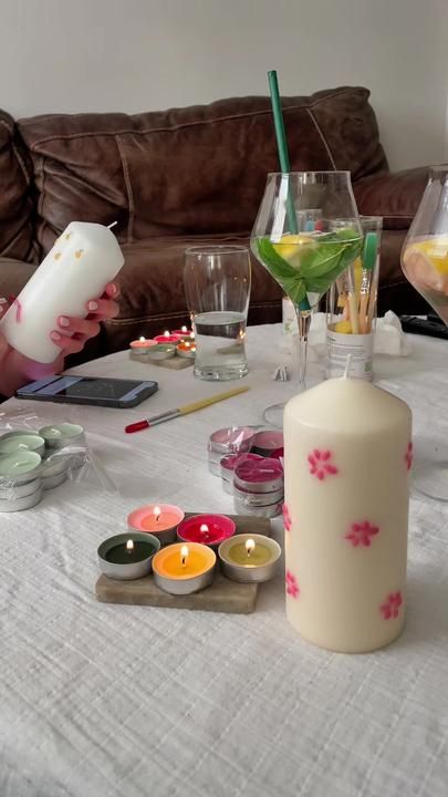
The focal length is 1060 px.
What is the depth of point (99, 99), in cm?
231.6
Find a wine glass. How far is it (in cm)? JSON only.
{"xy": [306, 245], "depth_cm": 88.4}
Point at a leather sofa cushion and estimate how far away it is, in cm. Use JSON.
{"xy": [188, 161], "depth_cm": 217.9}
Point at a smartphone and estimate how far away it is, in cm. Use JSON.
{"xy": [89, 391], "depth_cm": 100.4}
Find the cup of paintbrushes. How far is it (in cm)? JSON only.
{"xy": [355, 308], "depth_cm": 99.4}
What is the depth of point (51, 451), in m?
0.848
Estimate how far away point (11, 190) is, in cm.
208.5
